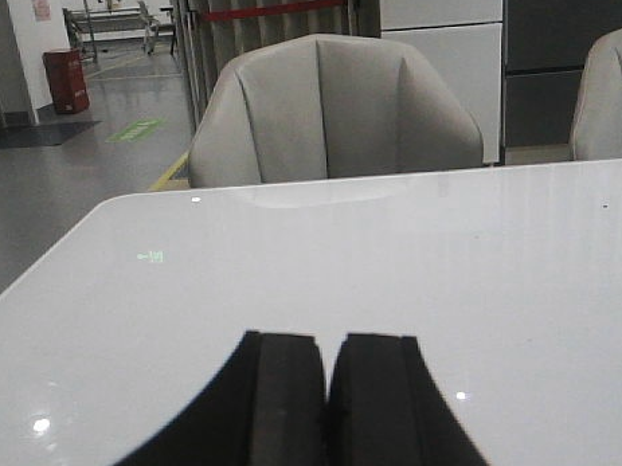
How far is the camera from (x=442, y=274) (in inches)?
23.65

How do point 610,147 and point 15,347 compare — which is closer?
point 15,347

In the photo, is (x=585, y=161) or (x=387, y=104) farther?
(x=387, y=104)

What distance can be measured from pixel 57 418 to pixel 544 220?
50.6 cm

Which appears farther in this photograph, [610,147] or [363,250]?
[610,147]

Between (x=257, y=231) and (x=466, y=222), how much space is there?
235 mm

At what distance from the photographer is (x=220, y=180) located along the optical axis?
3.542 feet

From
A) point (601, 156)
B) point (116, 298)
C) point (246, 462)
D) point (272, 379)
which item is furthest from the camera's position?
point (601, 156)

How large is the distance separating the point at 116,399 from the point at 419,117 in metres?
0.788

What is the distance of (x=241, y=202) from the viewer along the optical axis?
33.69 inches

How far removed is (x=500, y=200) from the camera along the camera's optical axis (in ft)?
2.521

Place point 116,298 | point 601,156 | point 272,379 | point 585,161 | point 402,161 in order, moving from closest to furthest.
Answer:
point 272,379
point 116,298
point 585,161
point 601,156
point 402,161

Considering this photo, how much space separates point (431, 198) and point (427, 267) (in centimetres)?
20.4

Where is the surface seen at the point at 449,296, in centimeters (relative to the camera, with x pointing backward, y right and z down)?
(-56.0, 11.8, 5.4)

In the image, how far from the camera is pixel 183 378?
48.1 cm

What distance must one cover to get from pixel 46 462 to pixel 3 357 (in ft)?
0.520

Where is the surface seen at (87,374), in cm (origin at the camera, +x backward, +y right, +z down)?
(-50.0, -16.6, 10.5)

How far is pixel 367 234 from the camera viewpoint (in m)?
0.710

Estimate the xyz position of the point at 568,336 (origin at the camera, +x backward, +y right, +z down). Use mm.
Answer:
(-481, 190, 76)

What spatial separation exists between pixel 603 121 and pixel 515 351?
2.127ft

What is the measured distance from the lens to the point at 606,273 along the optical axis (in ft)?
1.874

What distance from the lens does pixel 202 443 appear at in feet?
0.271

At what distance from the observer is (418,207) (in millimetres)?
776
